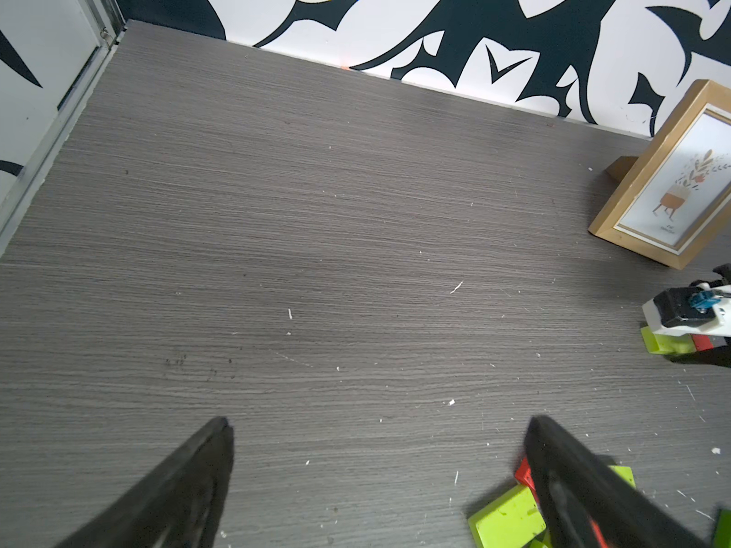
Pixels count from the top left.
Where along the depth axis is the spot at pixel (169, 58), counting from the camera? [inches]

Somewhere near 16.4 inches.

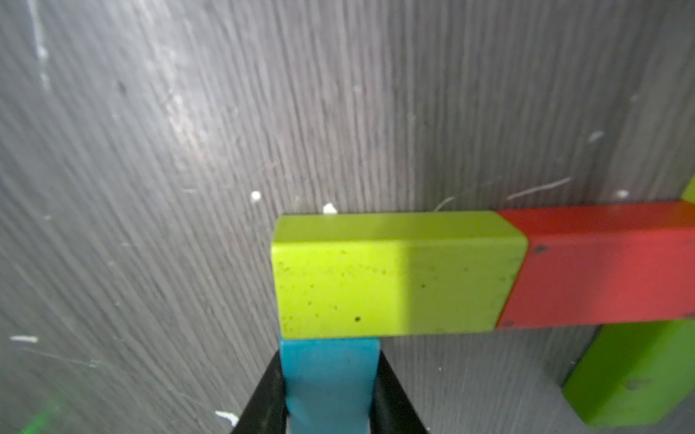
Where along the depth axis is the spot at pixel (485, 210), counting from the camera? [inches]

Somewhere near 2.8 inches.

